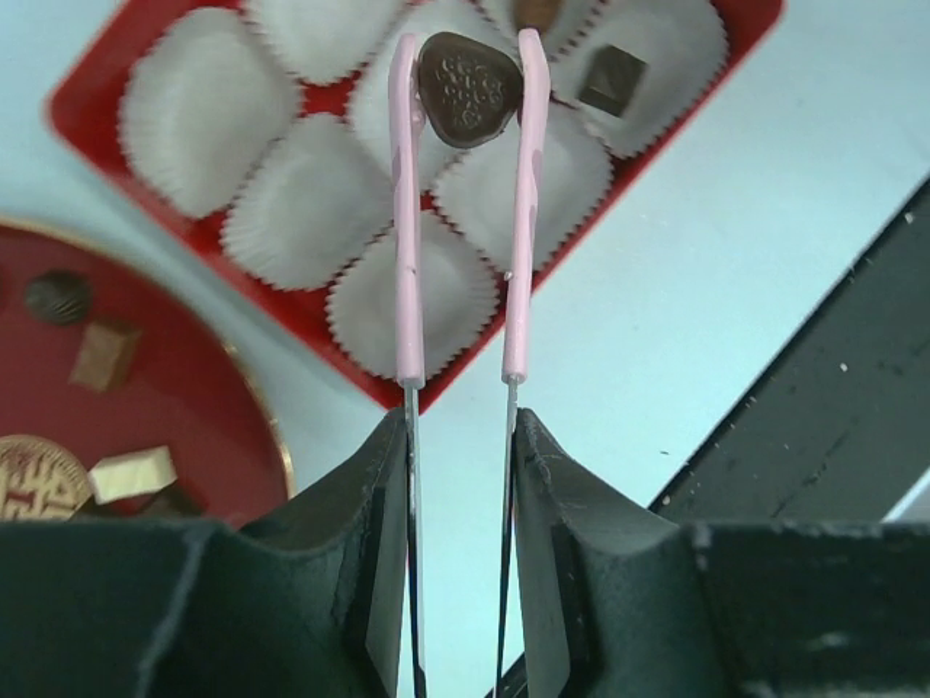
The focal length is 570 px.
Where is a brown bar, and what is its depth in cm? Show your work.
Location: (111, 341)
Edges: (93, 390), (117, 320)
Span in pixels = √((117 - 93)² + (390 - 320)²) = 74 px
Actual span ≈ 3.7 cm
Distance = focal length · actual span / span in pixels = 570 · 3.7 / 74 = 28.5 cm
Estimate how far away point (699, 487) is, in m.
0.34
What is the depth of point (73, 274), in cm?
28.7
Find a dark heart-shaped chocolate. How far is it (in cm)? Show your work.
Location: (470, 86)
Edges: (417, 73), (512, 114)
Span in pixels = √((512 - 417)² + (114 - 73)²) = 103 px
Actual span ≈ 2.9 cm
Distance = focal length · actual span / span in pixels = 570 · 2.9 / 103 = 16.0 cm
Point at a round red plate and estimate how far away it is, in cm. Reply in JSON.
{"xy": [189, 400], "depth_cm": 30.5}
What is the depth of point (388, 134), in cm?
27.6
